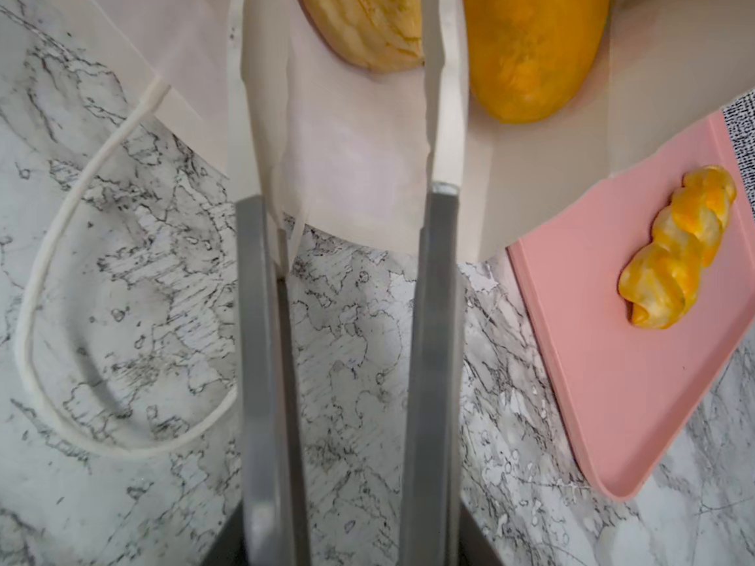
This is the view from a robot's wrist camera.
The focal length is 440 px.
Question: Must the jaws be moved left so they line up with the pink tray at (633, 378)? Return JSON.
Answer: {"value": false}

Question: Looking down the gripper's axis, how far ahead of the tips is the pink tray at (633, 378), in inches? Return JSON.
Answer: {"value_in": 6.9}

